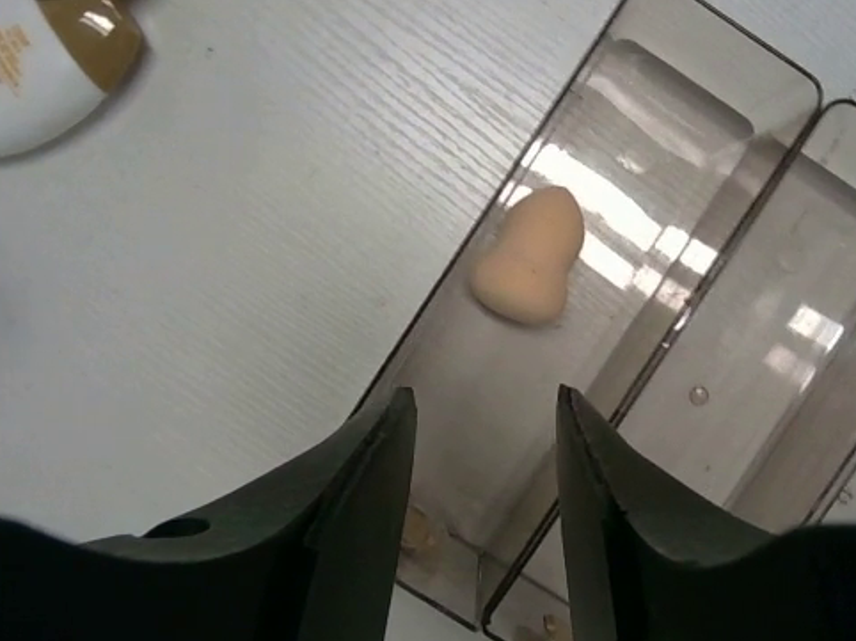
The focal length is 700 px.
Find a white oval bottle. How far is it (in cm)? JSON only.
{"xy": [34, 66], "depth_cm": 26.7}
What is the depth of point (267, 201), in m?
0.29
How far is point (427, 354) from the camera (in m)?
0.30
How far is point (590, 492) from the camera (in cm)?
9.3
